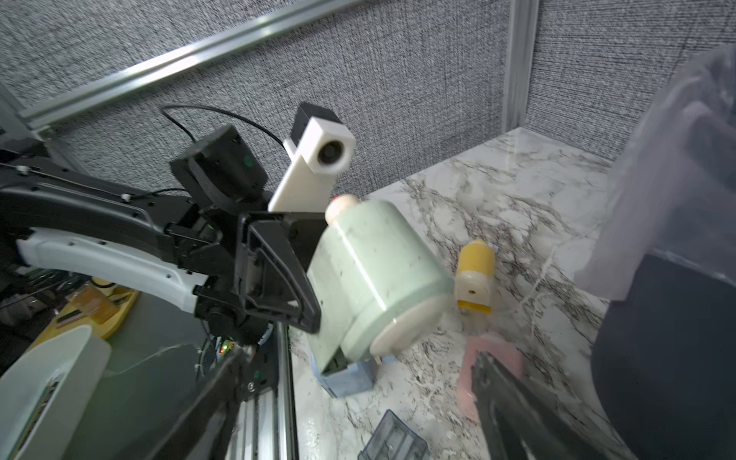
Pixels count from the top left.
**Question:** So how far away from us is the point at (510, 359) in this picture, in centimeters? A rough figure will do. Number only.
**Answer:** 26

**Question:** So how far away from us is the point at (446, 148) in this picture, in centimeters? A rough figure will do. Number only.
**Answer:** 76

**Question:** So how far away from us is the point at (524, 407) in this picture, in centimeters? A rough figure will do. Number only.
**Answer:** 7

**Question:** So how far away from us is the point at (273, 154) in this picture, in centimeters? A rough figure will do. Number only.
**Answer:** 64

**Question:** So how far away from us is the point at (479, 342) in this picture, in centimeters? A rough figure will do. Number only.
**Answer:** 28

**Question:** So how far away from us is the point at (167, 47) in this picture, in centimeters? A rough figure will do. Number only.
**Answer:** 48

